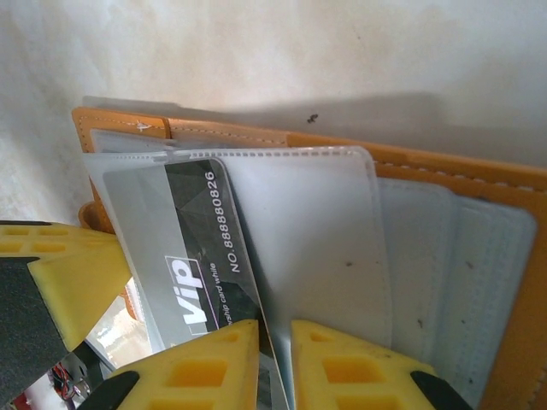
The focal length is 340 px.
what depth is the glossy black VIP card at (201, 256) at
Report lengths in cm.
9.7 cm

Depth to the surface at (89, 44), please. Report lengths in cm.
11.6 cm

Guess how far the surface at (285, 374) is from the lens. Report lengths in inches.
3.9 in

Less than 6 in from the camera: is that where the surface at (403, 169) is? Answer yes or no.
yes

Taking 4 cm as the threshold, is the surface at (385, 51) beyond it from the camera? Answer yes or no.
yes

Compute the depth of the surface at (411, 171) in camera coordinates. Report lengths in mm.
62 mm

